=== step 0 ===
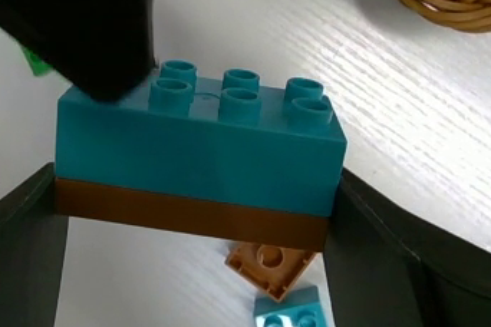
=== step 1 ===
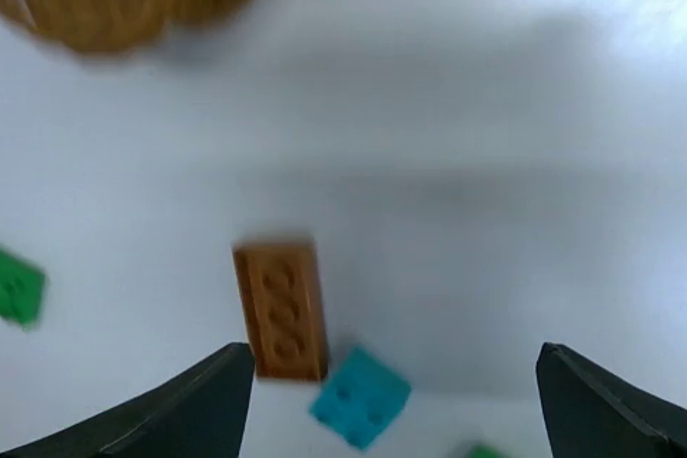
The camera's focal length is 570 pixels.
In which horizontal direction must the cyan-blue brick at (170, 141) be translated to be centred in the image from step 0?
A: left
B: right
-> B
